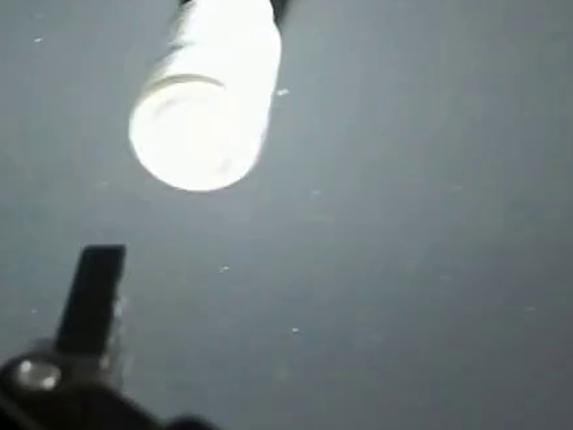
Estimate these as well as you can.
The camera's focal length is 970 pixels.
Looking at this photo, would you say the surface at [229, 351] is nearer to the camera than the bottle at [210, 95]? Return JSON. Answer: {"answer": false}
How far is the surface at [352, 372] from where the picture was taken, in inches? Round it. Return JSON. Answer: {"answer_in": 22}
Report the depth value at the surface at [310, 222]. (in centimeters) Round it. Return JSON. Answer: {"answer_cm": 51}
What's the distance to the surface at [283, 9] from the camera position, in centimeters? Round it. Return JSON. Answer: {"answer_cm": 44}
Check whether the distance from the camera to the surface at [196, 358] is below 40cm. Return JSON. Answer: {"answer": false}
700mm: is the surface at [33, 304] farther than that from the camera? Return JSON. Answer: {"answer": false}
